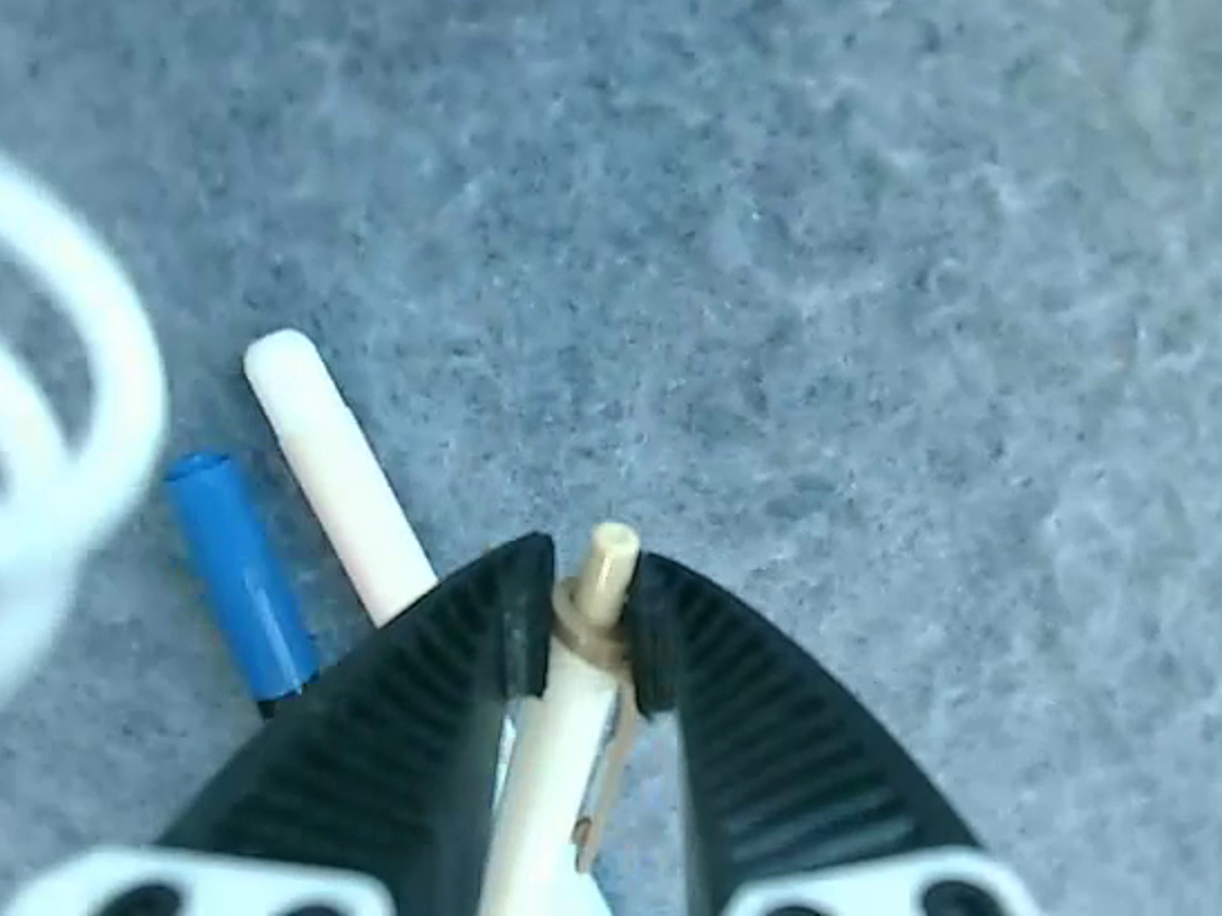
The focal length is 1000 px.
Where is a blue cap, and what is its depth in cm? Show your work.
Location: (240, 577)
Opposite edges: (208, 589), (277, 558)
Apparent size = √((277 - 208)² + (589 - 558)²) = 76 px
Physical size ≈ 1.2 cm
Depth = focal length · physical size / apparent size = 1000 · 1.2 / 76 = 15.8 cm
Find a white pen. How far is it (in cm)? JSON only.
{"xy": [338, 472], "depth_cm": 16.2}
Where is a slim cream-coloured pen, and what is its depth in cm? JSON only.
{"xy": [581, 673], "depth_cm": 12.0}
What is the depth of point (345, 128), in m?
0.160
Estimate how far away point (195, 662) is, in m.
0.173
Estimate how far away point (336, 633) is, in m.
0.174
